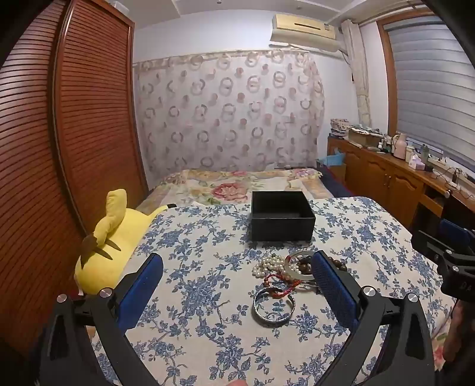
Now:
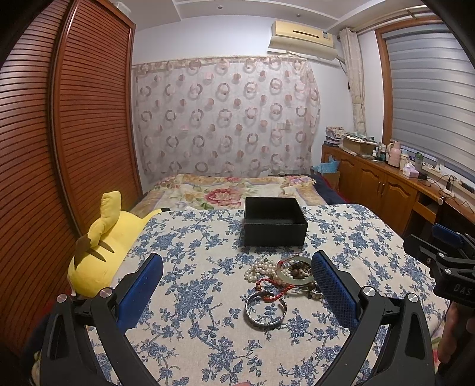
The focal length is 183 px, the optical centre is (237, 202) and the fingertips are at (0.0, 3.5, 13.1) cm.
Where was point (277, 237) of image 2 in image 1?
[284, 231]
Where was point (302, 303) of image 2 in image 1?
[310, 298]
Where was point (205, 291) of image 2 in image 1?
[212, 288]
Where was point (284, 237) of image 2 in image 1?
[292, 231]
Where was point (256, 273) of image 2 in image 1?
[263, 269]
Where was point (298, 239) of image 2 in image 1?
[305, 233]
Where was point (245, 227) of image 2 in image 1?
[252, 222]
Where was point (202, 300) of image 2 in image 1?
[209, 297]
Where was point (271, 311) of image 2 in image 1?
[280, 307]
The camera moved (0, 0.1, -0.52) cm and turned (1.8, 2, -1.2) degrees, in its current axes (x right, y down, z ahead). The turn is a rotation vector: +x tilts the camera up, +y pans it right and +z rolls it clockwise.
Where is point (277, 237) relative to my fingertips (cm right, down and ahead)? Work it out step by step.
Match in image 1: (284, 231)
Lens distortion: small
Without the rotation = (284, 231) rotated by (-1.8, -2, 1.2) degrees = (277, 238)
Parallax in y = 238 - 237 = 1 px, too small to triangulate
Depth: about 36.2 cm
Right of the camera: about 8.2 cm
Down from the camera: about 7.1 cm
From the fingertips = (right, down, depth) - fingertips = (8.2, 7.1, 36.2) - (0.0, 3.5, 13.1) = (8.2, 3.6, 23.1) cm
Is that point where the fingertips would close? no
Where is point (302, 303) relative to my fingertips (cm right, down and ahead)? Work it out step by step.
Match in image 1: (310, 298)
Lens distortion: too large to triangulate
Depth: about 24.2 cm
Right of the camera: about 10.3 cm
Down from the camera: about 15.8 cm
From the fingertips = (right, down, depth) - fingertips = (10.3, 15.8, 24.2) - (0.0, 3.5, 13.1) = (10.3, 12.3, 11.1) cm
Is that point where the fingertips would close? no
